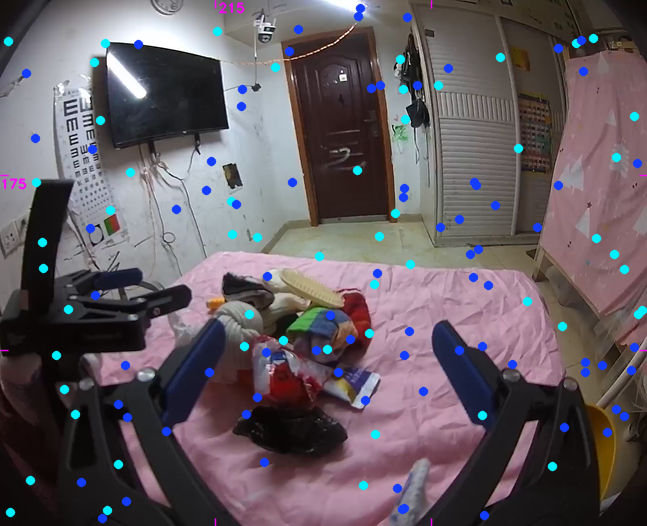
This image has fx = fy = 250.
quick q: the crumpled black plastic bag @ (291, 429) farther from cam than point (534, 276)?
No.
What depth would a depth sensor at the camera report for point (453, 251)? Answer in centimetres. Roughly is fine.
181
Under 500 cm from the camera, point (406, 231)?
Yes.
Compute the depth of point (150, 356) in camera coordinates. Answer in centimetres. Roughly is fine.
23
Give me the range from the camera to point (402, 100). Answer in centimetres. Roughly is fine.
191
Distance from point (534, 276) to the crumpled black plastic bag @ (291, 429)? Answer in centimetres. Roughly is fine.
186
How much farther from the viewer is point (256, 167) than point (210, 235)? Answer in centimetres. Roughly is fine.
63
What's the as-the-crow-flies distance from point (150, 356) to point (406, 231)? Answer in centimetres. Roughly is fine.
228
